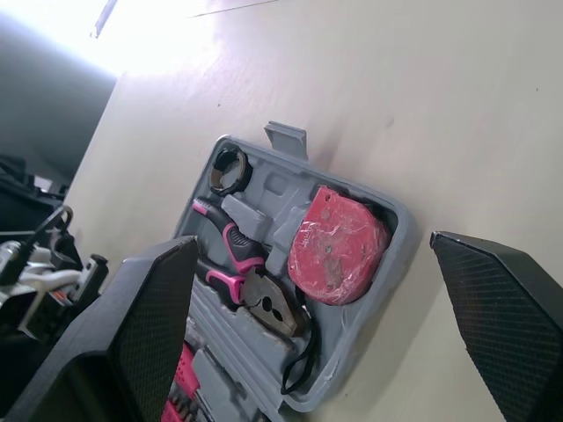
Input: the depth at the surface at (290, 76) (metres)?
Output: About 0.298 m from the camera.
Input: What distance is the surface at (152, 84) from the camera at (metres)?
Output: Depth: 0.562 m.
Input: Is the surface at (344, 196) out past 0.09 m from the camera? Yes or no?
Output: Yes.
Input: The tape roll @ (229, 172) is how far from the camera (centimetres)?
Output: Maybe 29.2 cm.
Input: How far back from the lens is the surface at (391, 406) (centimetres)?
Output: Approximately 16.4 cm.
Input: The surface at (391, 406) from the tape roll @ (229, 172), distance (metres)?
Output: About 0.205 m.
